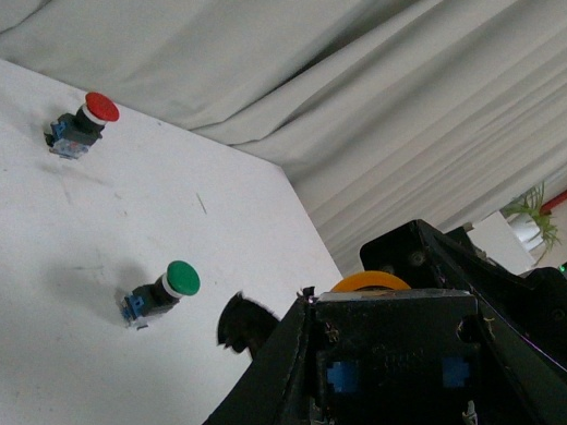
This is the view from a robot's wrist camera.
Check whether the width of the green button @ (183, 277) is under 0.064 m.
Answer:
Yes
